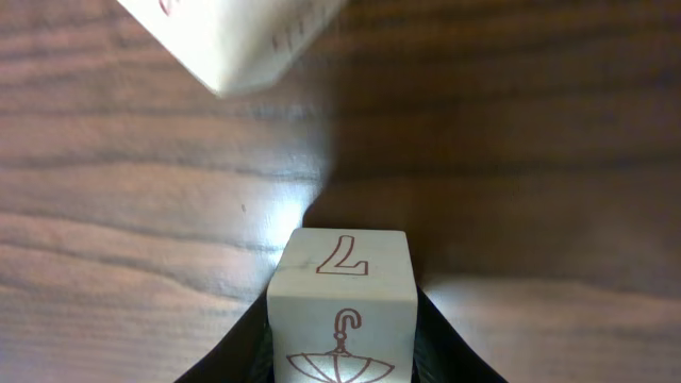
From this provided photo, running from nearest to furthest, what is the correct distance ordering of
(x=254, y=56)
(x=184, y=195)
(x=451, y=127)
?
(x=254, y=56) < (x=451, y=127) < (x=184, y=195)

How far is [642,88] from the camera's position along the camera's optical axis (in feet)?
0.232

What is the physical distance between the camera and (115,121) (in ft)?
0.324

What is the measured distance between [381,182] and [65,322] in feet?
0.460

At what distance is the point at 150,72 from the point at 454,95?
3.07 inches

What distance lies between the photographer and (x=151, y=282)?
11.9 cm

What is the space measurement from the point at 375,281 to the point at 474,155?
0.038 meters

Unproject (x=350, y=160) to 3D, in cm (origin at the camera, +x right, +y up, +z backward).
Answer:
(0.3, 0.8, -8.9)

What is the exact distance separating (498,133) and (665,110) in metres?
0.032

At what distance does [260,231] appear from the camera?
0.102m

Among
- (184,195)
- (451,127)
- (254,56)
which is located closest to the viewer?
(254,56)

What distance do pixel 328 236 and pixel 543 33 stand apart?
0.067m

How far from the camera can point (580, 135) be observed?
0.250 ft

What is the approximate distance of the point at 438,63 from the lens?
7.7cm

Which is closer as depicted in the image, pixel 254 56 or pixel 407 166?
pixel 254 56

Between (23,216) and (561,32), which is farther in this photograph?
(23,216)

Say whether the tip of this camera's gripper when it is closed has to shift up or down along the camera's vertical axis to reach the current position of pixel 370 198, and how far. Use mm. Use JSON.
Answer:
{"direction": "up", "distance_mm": 33}

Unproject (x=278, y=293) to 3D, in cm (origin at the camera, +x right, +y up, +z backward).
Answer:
(-1.2, -2.1, -7.1)

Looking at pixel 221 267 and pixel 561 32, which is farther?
pixel 221 267

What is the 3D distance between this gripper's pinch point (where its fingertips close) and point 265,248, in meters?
0.029

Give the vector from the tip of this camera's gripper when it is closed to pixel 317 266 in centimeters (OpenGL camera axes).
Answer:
(-0.4, 1.7, 1.6)

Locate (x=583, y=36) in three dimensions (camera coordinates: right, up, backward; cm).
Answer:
(5.0, 3.1, -7.0)

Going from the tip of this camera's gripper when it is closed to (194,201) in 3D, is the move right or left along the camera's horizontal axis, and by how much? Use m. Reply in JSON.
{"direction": "left", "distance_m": 0.043}

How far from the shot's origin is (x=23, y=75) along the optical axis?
9.9 cm

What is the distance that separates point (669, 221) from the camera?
0.079 m

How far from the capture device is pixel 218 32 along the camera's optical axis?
55mm

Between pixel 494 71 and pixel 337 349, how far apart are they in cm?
6.9
